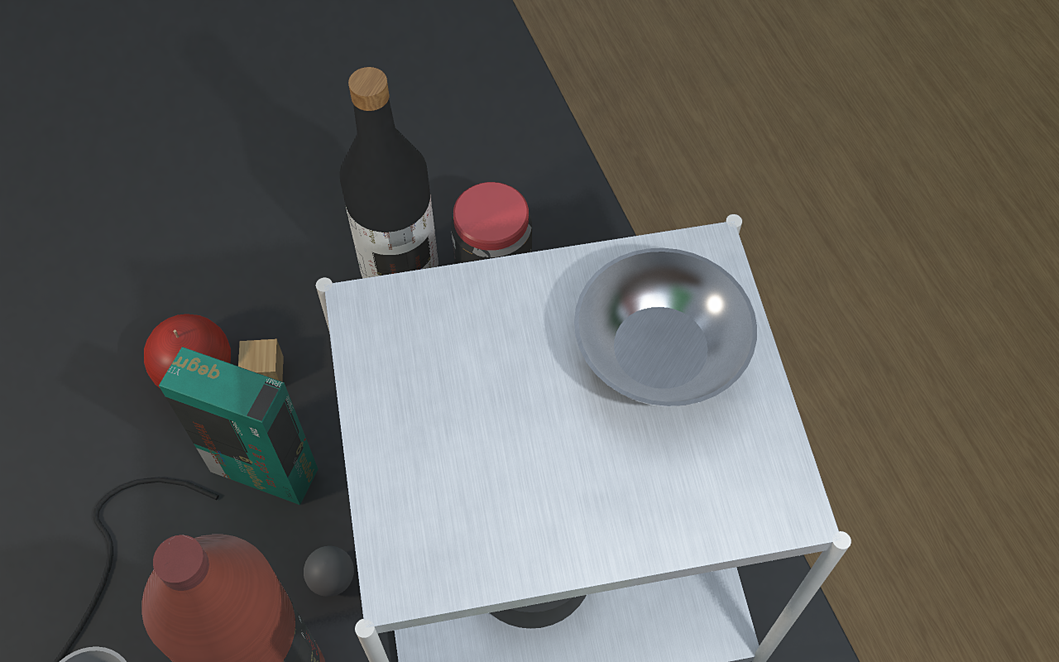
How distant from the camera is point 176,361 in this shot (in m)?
0.923

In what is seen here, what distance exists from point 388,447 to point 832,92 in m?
1.587

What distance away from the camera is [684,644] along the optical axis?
0.971 meters

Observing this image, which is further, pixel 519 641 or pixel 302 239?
pixel 302 239

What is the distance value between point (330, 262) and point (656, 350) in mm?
495

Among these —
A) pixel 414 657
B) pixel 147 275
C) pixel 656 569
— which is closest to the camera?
pixel 656 569

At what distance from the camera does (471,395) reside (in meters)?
0.771

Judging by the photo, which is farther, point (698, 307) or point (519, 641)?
point (519, 641)

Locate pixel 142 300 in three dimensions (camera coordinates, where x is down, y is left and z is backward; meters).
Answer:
(-0.030, 0.386, -1.156)

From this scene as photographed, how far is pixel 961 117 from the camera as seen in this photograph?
6.832 ft

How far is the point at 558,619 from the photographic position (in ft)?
3.192

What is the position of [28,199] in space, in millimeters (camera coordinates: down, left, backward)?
(-138, 526, -1217)

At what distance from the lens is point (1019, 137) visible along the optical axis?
6.756 feet

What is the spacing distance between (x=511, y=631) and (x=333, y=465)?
0.752 ft

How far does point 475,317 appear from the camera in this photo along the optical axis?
80.2cm

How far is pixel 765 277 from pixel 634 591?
3.326ft

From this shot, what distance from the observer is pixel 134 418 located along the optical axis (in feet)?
3.580
